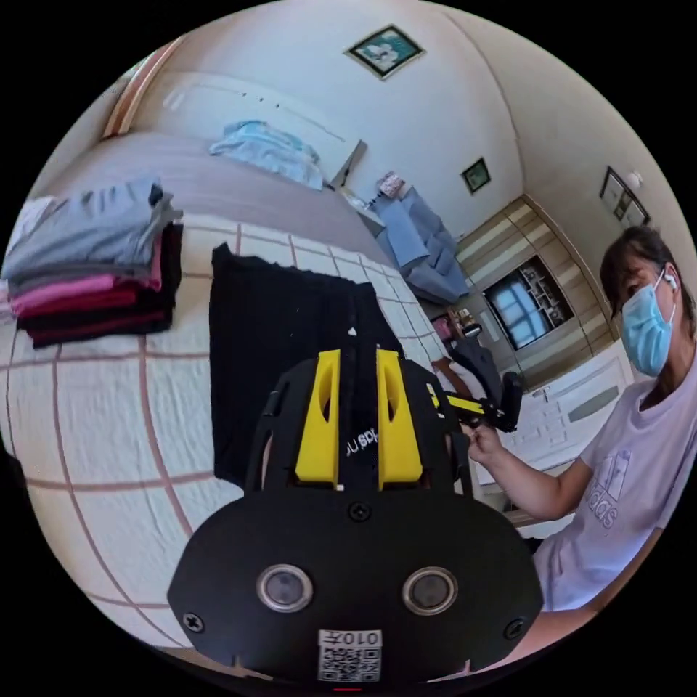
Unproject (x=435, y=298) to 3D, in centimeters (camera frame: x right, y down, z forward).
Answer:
(108.7, -75.8, 245.5)

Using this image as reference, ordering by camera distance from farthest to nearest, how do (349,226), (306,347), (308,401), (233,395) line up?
1. (349,226)
2. (306,347)
3. (233,395)
4. (308,401)

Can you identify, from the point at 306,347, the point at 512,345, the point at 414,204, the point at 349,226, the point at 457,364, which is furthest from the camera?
the point at 512,345

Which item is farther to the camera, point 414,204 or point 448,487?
point 414,204

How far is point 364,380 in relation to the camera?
0.43 metres

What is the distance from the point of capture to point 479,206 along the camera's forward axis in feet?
7.07

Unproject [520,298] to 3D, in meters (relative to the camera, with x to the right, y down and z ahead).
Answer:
(2.642, -0.918, 2.474)

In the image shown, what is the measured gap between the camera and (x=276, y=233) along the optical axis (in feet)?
1.64

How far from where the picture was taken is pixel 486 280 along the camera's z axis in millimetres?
2730

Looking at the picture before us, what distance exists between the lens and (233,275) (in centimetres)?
32.7

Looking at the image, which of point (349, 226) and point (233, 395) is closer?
point (233, 395)

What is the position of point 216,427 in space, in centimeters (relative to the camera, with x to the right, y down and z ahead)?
(-17.5, 9.1, 21.9)

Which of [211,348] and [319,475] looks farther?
[211,348]

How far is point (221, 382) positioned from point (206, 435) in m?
0.08

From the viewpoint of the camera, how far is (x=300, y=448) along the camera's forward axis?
0.228ft

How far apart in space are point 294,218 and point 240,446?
0.71 m

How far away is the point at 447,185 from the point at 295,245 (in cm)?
242.2

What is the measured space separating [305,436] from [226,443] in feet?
0.72

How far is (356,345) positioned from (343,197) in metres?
1.33

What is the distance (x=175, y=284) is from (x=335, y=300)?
0.35m

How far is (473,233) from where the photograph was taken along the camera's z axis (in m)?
2.71

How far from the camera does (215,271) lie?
0.994ft

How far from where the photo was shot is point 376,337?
1.750ft
